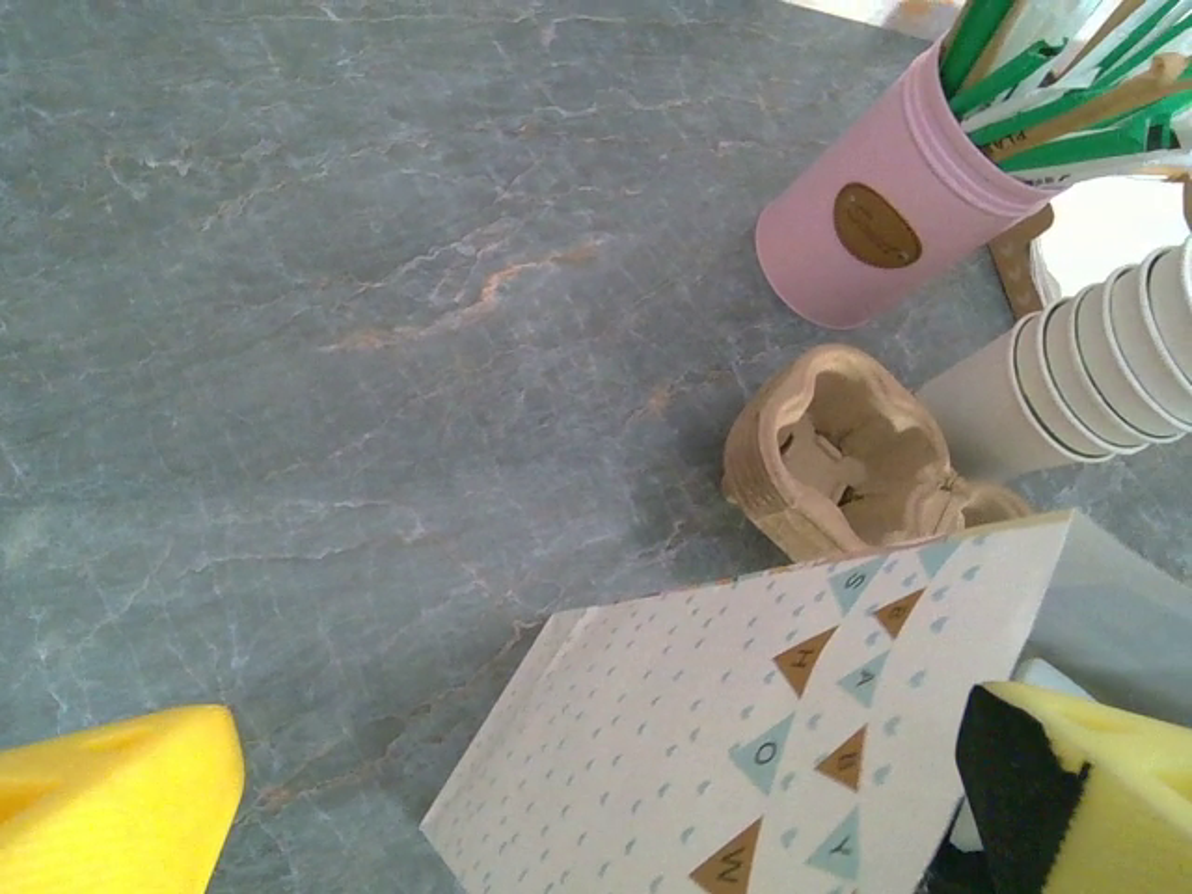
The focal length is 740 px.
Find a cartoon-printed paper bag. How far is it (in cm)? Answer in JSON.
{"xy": [647, 768], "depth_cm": 18.8}
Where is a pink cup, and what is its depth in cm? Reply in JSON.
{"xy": [900, 196], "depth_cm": 38.6}
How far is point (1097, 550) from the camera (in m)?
0.129
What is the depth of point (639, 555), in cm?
39.1
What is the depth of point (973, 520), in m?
0.399
